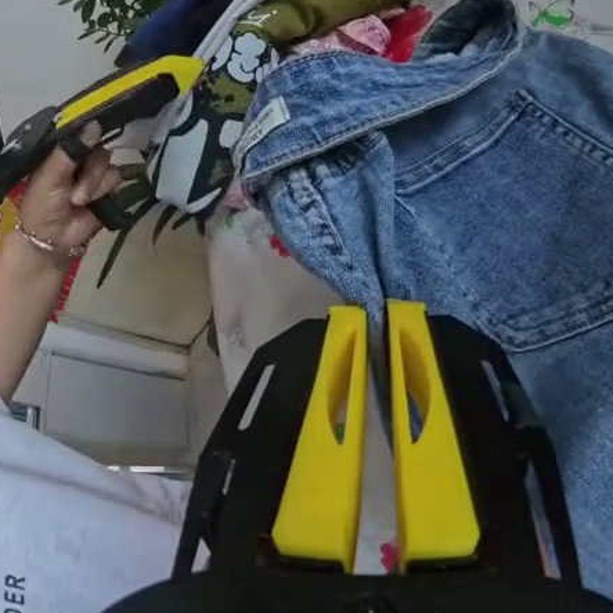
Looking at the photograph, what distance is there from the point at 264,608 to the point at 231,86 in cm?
57.7

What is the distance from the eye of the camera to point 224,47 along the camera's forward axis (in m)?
0.474

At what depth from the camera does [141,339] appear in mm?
2559

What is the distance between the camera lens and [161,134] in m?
0.553

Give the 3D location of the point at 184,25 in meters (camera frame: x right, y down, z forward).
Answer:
(-0.176, -0.382, 0.445)

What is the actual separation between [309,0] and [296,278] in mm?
390

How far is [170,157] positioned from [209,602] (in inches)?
23.07

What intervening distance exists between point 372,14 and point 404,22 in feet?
0.170

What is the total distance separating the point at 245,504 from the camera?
0.067m

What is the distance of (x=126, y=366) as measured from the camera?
2386mm

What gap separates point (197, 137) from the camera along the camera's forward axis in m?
0.523

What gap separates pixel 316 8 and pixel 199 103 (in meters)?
0.210

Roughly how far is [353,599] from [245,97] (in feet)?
1.906

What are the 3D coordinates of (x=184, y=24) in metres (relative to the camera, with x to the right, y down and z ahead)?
(-0.176, -0.384, 0.444)

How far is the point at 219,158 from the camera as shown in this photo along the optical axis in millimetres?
548

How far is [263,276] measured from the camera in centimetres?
53.4

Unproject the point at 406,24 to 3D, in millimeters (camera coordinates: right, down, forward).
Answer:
(139, -426, 486)

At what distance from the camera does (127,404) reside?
2.264 m
